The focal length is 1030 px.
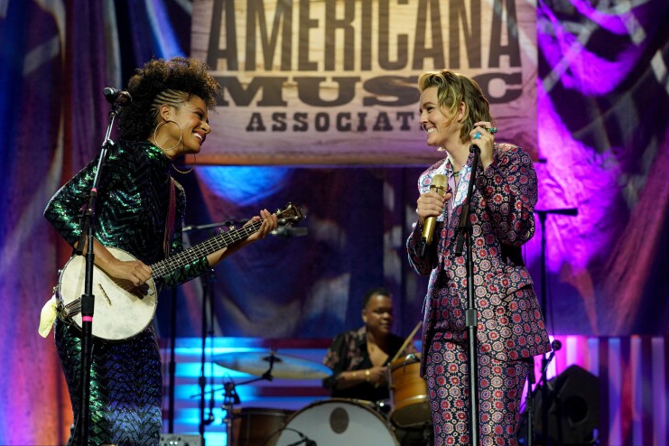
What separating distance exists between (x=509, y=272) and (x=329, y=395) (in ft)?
16.2

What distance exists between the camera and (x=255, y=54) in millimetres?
8264

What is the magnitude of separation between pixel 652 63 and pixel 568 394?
2.72 meters

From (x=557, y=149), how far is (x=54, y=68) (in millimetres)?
4147

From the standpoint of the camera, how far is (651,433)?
8059 mm

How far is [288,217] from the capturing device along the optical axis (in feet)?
16.5

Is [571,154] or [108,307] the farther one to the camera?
[571,154]

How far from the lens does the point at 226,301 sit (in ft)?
27.4

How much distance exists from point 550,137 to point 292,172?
7.00 ft

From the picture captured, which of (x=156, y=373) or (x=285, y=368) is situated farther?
(x=285, y=368)

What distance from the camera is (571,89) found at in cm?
836

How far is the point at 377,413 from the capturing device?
25.2 ft

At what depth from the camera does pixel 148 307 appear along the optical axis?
424cm

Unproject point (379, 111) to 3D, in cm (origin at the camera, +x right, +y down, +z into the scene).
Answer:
(36, -88, 809)

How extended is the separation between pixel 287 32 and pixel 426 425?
3293 mm

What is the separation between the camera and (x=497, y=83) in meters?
8.05

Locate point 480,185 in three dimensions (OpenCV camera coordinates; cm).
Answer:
(56, -14, 397)

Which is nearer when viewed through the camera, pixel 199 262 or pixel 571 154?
pixel 199 262

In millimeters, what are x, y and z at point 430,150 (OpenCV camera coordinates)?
(742, -564, 7966)

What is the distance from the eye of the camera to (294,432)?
7.81 meters

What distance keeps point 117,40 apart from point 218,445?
346 centimetres
